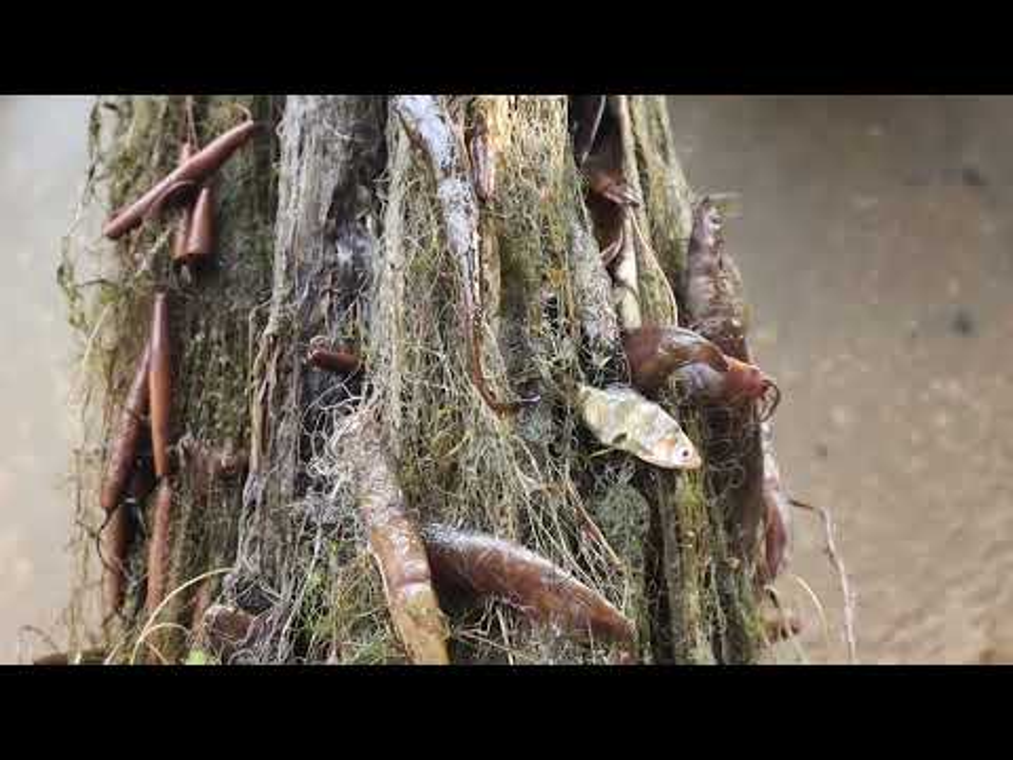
> how about the reddish brown stem at column 522, row 583, is it farther than 100 cm from the camera
True or false?
False.
> The point at column 568, row 653 from the silver fish at column 636, row 427, distance?
distance from the point at column 568, row 653 to the silver fish at column 636, row 427 is roughly 8.6 cm
> What's the z-distance of the brown root at column 397, row 552 from the camera?
The brown root at column 397, row 552 appears at a camera distance of 58.6 cm.
